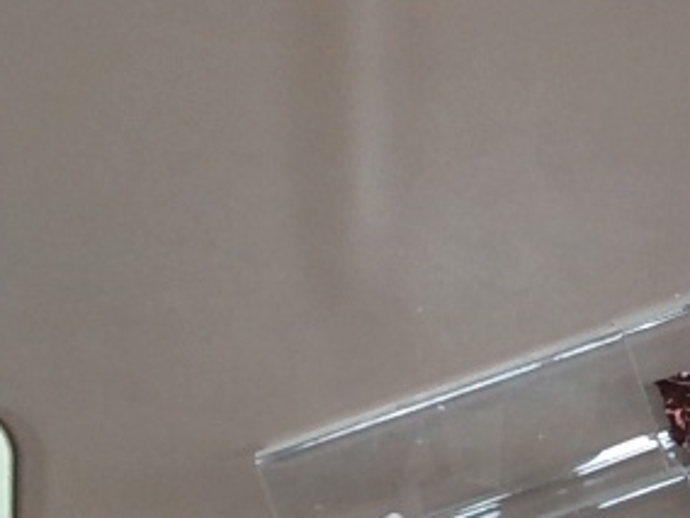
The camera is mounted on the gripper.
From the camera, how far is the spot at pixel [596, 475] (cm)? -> approx. 56.1 centimeters
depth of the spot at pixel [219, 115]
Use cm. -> approx. 61.1 centimeters
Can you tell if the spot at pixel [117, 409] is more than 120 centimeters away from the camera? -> no
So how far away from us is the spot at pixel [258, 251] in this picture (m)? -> approx. 0.603 meters
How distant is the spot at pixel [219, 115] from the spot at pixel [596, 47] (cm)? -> approx. 23.0 centimeters
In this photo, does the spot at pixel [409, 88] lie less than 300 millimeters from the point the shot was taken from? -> no
